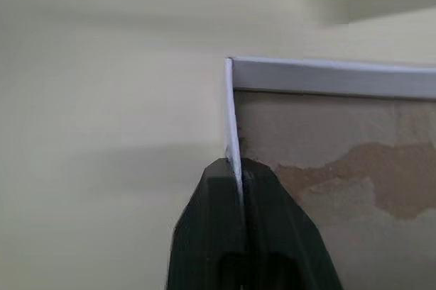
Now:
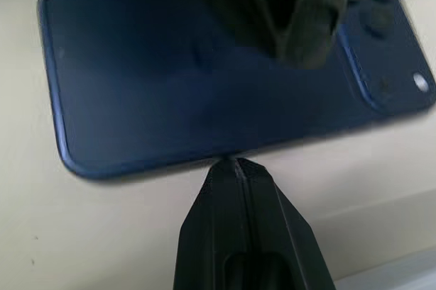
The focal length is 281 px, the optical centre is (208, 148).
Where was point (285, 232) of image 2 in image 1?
on the gripper
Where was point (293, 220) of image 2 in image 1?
on the gripper
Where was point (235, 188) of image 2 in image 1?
on the gripper
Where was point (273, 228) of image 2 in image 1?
on the gripper
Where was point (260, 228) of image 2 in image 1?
on the gripper
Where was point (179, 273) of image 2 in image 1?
on the gripper
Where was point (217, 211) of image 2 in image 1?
on the gripper
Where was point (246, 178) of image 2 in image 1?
on the gripper
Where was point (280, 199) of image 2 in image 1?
on the gripper
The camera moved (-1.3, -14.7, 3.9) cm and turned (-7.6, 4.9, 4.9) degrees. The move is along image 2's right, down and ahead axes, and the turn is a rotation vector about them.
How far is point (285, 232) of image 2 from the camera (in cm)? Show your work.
In image 1: it moves with the camera, so can't triangulate
Estimated depth ≈ 6.2 cm
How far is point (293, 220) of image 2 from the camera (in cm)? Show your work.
In image 1: it moves with the camera, so can't triangulate
Estimated depth ≈ 6.6 cm
